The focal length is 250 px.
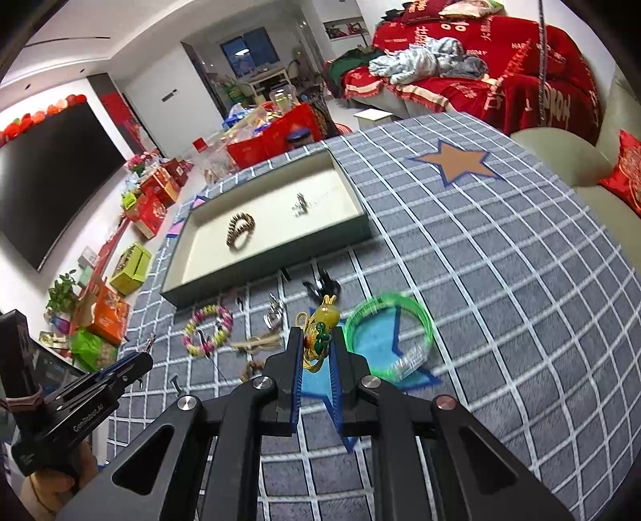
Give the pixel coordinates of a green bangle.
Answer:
(389, 335)

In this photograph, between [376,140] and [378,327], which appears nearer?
[378,327]

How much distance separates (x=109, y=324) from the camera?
1156 millimetres

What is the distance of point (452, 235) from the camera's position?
237 millimetres

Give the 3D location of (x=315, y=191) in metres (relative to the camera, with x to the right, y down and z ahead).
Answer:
(0.002, -0.128, 0.369)

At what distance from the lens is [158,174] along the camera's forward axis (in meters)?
2.110

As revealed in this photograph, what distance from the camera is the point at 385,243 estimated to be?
263 mm

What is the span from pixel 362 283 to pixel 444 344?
0.331ft

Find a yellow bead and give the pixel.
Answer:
(326,314)

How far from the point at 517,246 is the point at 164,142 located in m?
5.279

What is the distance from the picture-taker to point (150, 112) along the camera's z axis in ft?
10.333

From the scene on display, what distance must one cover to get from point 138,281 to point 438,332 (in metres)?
1.929

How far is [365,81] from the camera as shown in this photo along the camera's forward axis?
155.7 centimetres

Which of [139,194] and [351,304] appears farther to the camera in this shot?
[139,194]

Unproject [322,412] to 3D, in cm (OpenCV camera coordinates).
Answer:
(0.7, 11.3, 17.8)

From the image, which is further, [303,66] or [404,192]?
[303,66]

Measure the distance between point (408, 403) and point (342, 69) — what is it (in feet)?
9.661

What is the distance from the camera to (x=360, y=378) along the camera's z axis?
7.9cm

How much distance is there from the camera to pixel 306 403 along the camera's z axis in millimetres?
187
